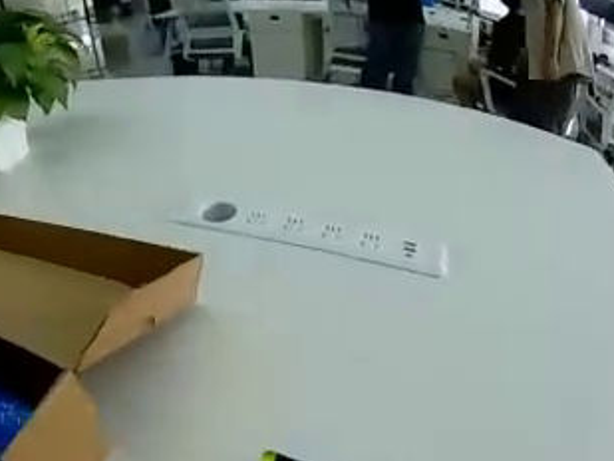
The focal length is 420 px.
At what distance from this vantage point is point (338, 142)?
25.56 inches

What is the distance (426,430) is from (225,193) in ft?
1.165

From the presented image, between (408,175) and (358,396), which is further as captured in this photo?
(408,175)

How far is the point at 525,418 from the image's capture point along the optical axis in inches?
10.72

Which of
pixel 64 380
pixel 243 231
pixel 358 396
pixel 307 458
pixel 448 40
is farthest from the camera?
pixel 448 40

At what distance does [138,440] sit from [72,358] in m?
0.086

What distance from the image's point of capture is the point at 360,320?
0.345 meters

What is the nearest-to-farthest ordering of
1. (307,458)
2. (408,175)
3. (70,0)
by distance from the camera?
1. (307,458)
2. (408,175)
3. (70,0)

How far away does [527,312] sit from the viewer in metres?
0.367

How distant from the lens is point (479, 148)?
69.1cm

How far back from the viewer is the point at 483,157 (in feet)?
2.145

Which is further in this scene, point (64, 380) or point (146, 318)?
point (146, 318)

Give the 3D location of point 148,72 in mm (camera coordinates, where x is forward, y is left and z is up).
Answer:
(3995, 1554, 1726)

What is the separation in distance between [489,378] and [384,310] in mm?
110

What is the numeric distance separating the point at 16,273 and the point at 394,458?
344 mm

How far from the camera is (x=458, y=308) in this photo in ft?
1.197

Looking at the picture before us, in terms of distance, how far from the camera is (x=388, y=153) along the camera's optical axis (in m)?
0.626

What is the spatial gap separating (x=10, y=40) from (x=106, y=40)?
200.56 inches

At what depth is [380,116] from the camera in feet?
2.532

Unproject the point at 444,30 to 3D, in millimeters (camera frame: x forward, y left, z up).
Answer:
(2506, -1004, 1335)

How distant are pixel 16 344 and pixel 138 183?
0.364 m

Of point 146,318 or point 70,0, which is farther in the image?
point 70,0

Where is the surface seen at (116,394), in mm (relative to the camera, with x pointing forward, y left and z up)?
(263, 135, -119)
